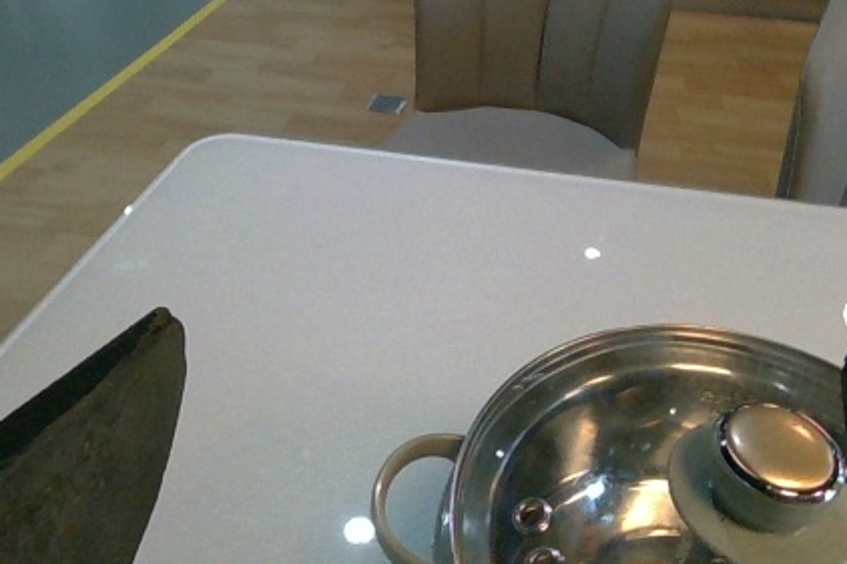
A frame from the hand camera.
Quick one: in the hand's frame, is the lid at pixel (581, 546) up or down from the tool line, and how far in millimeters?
down: 272

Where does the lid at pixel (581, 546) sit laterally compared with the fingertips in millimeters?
right: 59

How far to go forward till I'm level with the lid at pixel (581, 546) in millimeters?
161

